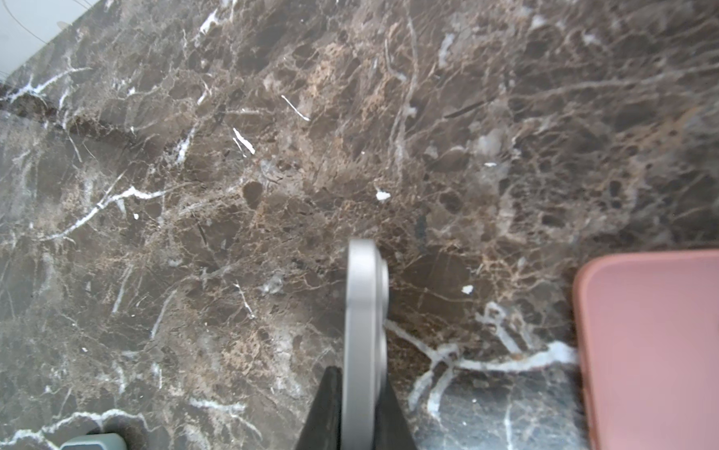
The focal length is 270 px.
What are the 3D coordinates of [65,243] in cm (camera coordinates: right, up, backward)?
(-28.3, -1.7, -25.2)

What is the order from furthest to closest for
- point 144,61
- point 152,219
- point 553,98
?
point 144,61 → point 152,219 → point 553,98

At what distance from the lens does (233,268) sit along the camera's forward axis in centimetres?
17.0

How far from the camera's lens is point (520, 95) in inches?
4.68

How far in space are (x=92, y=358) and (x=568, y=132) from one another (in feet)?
1.167

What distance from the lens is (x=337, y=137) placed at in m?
0.151

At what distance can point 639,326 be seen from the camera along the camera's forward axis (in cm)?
9.5

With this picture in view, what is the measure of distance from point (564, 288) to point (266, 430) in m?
0.163

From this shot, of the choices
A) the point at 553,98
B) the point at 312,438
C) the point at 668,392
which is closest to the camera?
the point at 312,438

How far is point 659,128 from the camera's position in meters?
0.101

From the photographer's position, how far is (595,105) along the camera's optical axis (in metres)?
0.109

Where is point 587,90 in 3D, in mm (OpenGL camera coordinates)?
(90, 50, -110)

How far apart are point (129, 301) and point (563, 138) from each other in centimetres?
29.3

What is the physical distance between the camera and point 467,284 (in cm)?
11.8

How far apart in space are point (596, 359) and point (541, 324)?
18mm

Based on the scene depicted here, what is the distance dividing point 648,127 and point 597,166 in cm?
2.0

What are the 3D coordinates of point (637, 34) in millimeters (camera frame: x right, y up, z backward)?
(105, 67, -106)

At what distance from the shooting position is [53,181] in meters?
0.274

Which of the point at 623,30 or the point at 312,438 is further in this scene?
the point at 623,30

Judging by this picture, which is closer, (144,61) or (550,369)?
(550,369)

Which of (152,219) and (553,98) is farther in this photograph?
(152,219)

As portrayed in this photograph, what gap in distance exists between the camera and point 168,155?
8.11 inches

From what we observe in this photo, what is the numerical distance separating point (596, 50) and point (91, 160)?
37.4 centimetres
